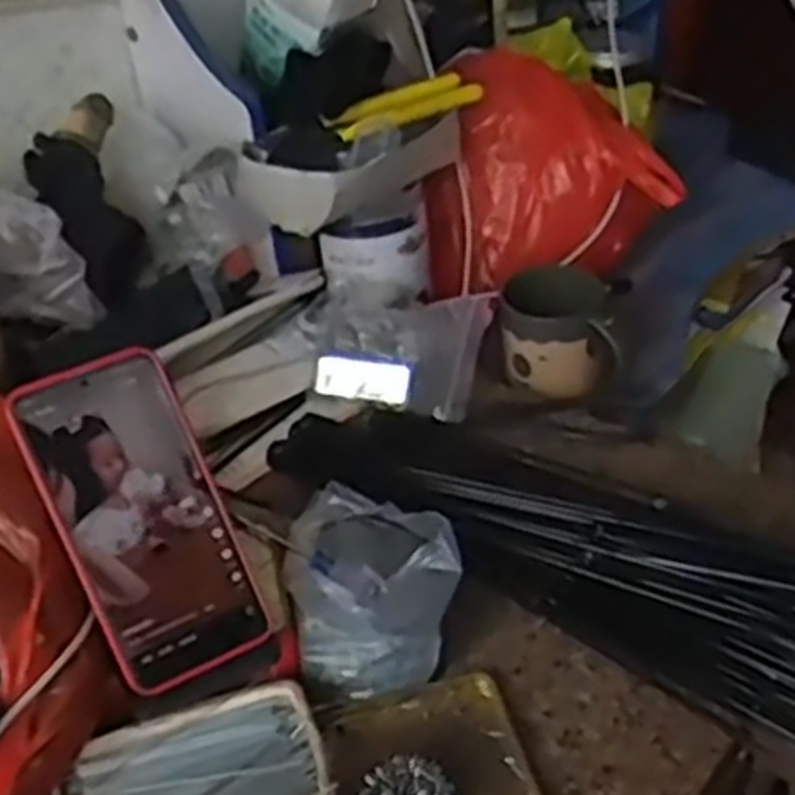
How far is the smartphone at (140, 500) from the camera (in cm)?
54.6
